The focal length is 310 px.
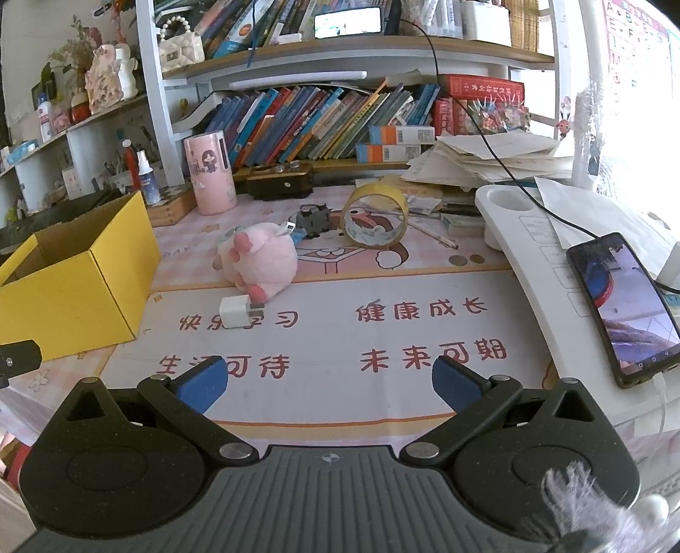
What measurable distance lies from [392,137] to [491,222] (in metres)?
0.392

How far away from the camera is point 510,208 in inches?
15.44

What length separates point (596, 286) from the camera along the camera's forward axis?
21.0 centimetres

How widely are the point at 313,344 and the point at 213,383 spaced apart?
189 millimetres

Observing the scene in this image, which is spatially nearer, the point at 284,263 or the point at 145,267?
the point at 284,263

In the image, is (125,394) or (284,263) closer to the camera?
(125,394)

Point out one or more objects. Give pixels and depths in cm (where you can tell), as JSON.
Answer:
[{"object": "phone", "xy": [623, 306]}, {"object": "tape roll", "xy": [375, 217], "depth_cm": 51.6}, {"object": "desk mat", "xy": [340, 340], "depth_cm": 29.4}, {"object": "pink plush toy", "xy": [259, 260], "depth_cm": 32.9}, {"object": "white charger plug", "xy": [234, 313], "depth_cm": 31.0}]

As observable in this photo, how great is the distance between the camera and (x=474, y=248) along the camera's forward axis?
40.9cm

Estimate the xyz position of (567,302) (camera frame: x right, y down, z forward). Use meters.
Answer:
(0.213, 0.018, 0.223)

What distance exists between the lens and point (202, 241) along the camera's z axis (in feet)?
1.660

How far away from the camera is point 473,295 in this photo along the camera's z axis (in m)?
0.327

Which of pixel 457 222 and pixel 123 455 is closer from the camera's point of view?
pixel 123 455

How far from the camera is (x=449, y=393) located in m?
0.105

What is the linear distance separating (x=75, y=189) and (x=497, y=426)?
1225 mm

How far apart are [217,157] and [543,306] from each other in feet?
1.904

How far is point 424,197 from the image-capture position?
0.552 meters

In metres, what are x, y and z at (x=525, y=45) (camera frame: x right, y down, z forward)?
(0.441, -0.531, 0.454)

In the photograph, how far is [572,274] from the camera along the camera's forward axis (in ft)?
0.805
